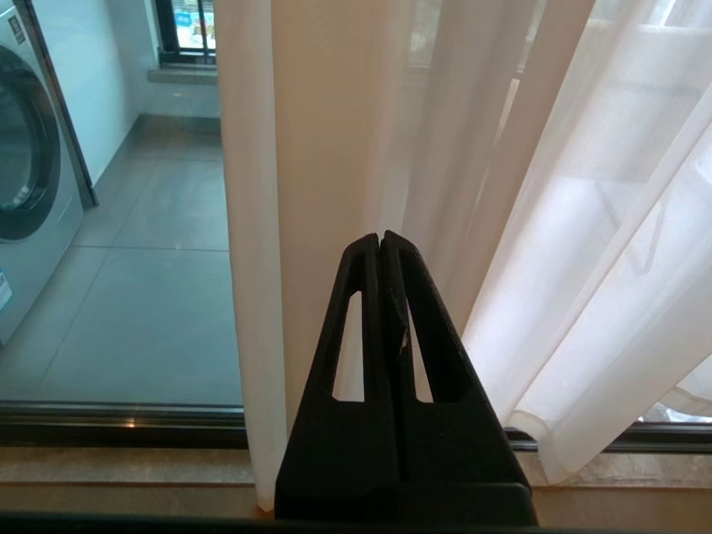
Say whether pixel <85, 229> sits closer to the lens than pixel <56, 331> does.
(A) Yes
(B) No

B

Which one is more in the foreground, pixel <632, 66> or pixel <80, 236>?
(A) pixel <80, 236>
(B) pixel <632, 66>

B

distance camera pixel <179, 225>
(A) 2.5 feet
(B) 10.5 feet
(C) 5.1 feet
(D) 1.2 feet

C

